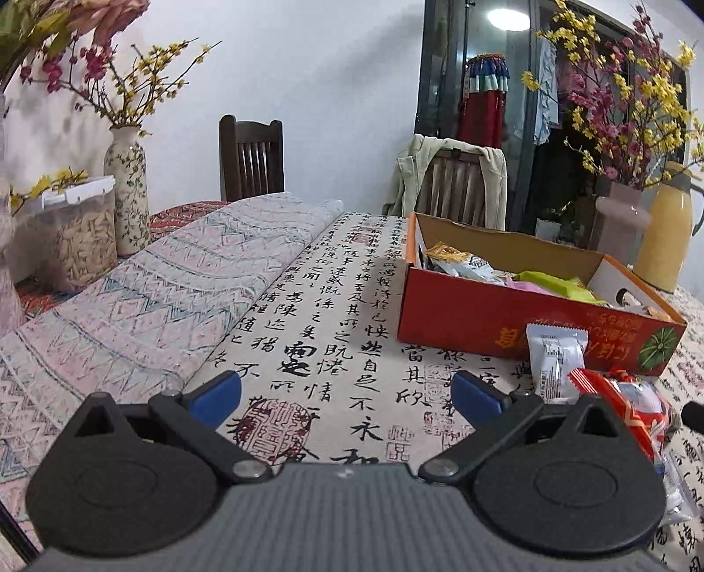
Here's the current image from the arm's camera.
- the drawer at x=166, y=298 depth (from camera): drawer not found
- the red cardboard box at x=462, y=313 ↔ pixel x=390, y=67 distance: 1.918 m
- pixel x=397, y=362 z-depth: 0.258 m
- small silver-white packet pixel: x=557, y=357
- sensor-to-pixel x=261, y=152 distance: 1.055 m
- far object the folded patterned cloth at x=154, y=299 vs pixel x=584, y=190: pixel x=584, y=190
